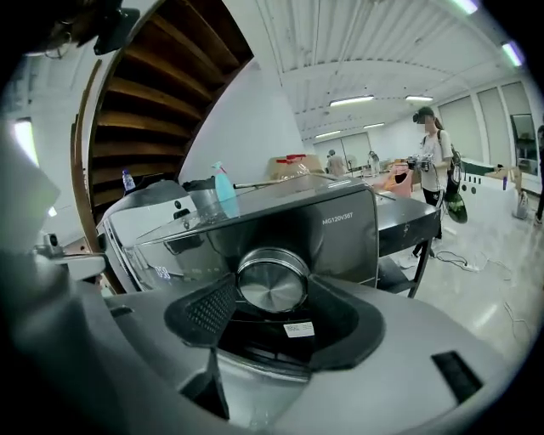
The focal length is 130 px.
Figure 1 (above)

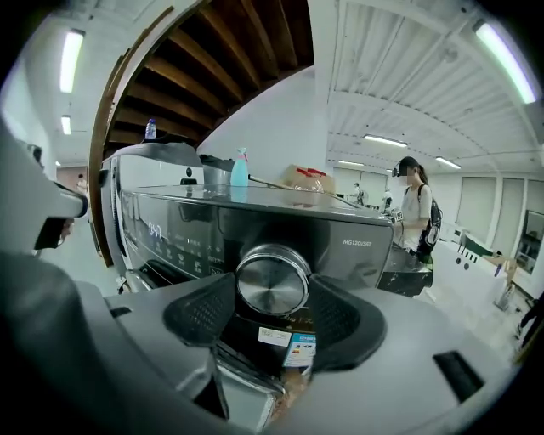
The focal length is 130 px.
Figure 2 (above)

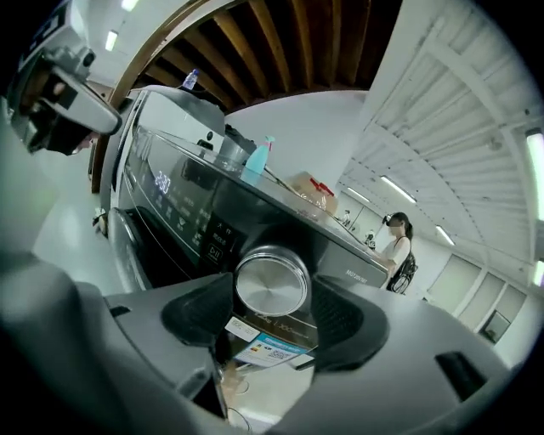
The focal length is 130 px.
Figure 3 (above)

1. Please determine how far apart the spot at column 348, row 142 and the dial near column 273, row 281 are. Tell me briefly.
Approximately 2.058m.
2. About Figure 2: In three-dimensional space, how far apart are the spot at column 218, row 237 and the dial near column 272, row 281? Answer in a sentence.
It comes to 0.067m.
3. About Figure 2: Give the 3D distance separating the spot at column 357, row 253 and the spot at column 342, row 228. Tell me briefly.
Roughly 0.028m in a straight line.
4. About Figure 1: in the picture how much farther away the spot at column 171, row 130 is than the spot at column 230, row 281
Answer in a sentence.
That's about 1.016m.
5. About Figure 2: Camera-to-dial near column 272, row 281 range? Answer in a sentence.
Its depth is about 0.094m.
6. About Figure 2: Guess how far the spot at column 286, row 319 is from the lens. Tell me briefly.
About 0.118m from the camera.
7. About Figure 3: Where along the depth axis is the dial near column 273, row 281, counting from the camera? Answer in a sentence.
Its depth is about 0.098m.
